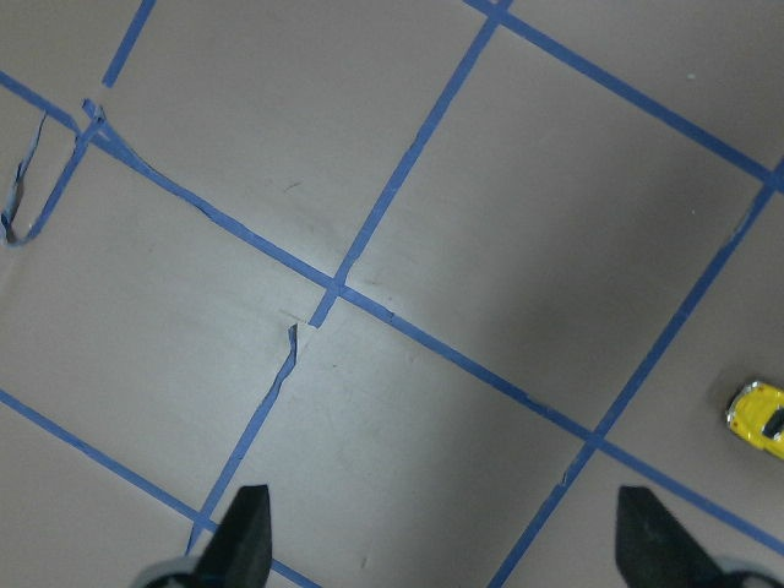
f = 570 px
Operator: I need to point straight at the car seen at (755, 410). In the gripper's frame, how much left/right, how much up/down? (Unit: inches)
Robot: Move the gripper 9.8 in right and 2.2 in down.
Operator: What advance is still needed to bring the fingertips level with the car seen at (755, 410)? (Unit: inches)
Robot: Around 10.0 in to go.
